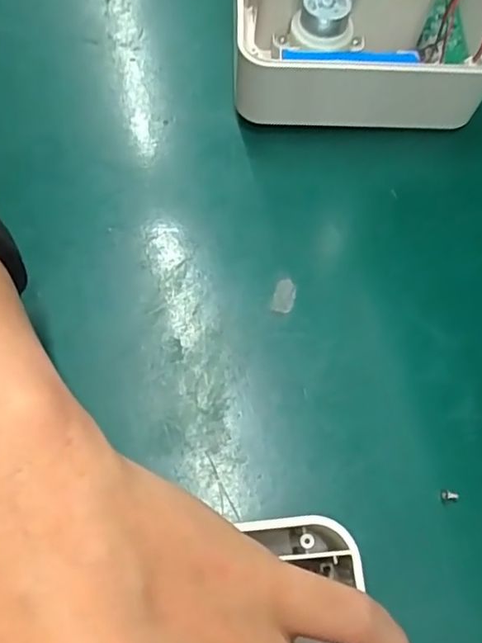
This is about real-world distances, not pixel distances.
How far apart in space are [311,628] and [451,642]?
0.298ft

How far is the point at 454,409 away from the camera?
24.4cm

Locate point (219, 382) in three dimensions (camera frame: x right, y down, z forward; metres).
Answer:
(-0.010, 0.027, 0.247)

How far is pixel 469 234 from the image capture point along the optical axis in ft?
0.924

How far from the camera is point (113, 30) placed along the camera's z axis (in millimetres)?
325

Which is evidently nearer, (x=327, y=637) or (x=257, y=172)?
(x=327, y=637)

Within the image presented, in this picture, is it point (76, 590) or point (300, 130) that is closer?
point (76, 590)

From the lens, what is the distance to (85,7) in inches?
12.93

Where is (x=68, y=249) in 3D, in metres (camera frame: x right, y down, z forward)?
(-0.083, -0.035, 0.273)

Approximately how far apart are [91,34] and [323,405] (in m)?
0.244

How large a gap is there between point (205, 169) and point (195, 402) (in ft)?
0.400

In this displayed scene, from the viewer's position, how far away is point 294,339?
0.847ft

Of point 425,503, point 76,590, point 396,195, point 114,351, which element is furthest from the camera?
point 396,195

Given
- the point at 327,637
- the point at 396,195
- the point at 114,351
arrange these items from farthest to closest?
the point at 396,195 → the point at 114,351 → the point at 327,637

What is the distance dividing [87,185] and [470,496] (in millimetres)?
229

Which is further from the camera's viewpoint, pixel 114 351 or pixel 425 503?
pixel 114 351

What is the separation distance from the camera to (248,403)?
24.4 cm

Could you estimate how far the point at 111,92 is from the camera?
304mm

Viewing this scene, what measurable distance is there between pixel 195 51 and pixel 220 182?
91 mm

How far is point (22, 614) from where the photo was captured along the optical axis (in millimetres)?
130

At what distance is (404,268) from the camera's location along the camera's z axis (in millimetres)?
273

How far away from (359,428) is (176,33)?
0.247 metres

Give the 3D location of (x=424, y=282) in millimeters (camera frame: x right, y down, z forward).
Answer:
(87, -18, 270)
